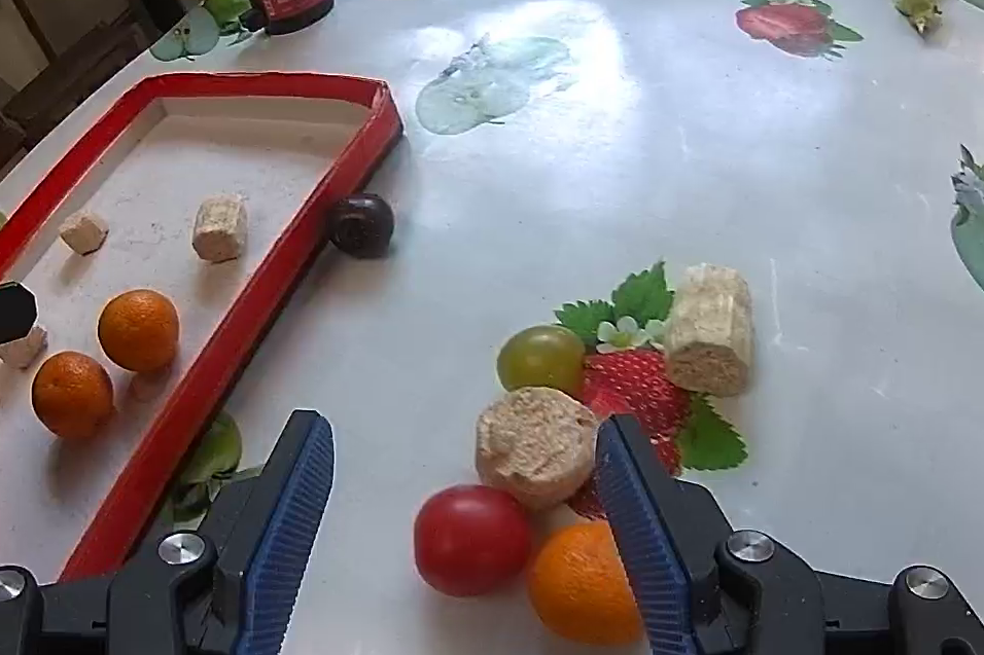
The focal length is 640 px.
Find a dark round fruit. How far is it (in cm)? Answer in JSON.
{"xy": [360, 220], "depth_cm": 25.0}
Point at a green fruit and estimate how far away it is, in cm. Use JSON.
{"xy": [543, 355], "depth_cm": 19.0}
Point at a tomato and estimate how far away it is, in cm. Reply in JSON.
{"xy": [475, 536], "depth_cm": 15.5}
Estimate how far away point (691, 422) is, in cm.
18.6
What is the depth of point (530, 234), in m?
0.250
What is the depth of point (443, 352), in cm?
22.4
